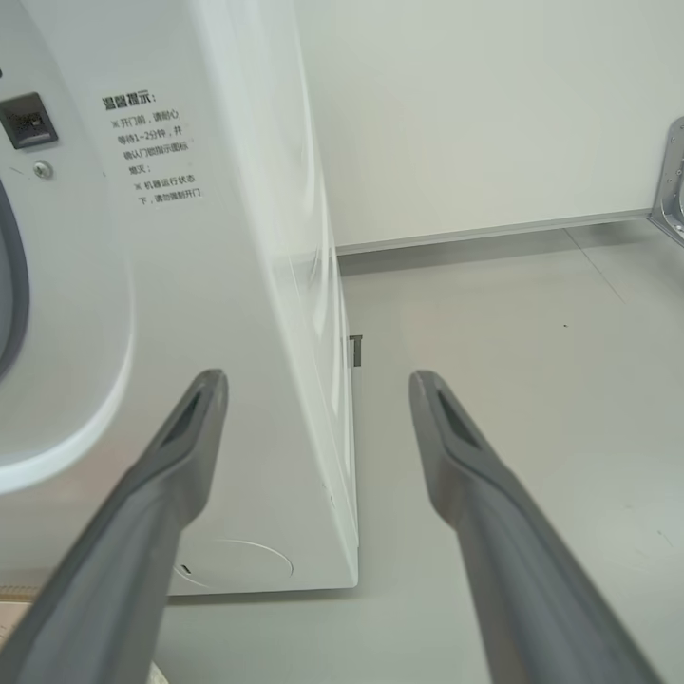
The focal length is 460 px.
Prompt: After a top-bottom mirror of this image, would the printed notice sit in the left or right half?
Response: left

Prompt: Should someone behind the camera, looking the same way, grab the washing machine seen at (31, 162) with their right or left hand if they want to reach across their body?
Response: right

